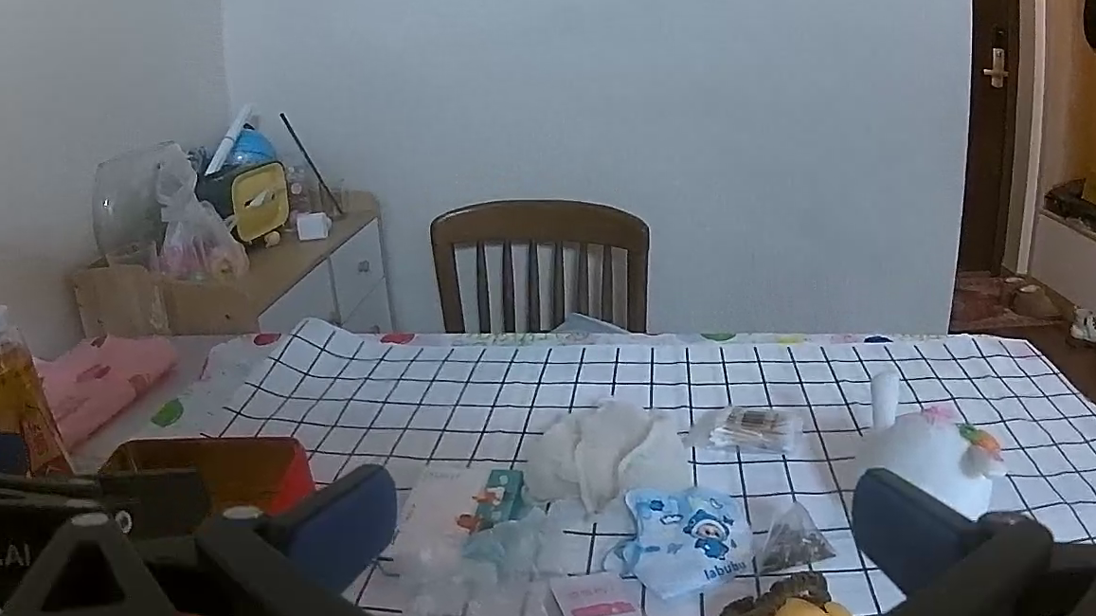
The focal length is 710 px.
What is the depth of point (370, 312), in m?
1.360
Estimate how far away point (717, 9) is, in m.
1.311
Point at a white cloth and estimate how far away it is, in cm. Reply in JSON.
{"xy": [593, 456], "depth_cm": 54.2}
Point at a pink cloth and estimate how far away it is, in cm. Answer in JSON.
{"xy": [93, 383], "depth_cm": 67.5}
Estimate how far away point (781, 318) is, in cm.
154.9
